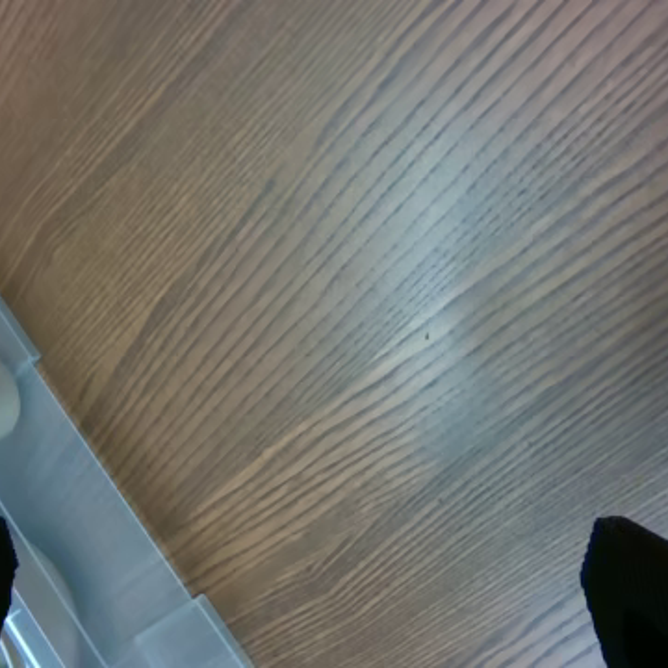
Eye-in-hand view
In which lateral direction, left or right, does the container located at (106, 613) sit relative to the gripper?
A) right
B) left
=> B) left
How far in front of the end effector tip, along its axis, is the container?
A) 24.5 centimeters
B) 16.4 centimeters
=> A) 24.5 centimeters
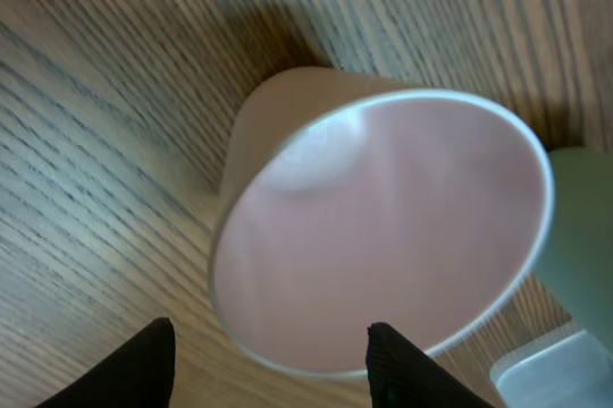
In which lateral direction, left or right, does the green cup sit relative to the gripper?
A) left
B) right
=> B) right
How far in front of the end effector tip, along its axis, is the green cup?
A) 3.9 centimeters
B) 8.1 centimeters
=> A) 3.9 centimeters
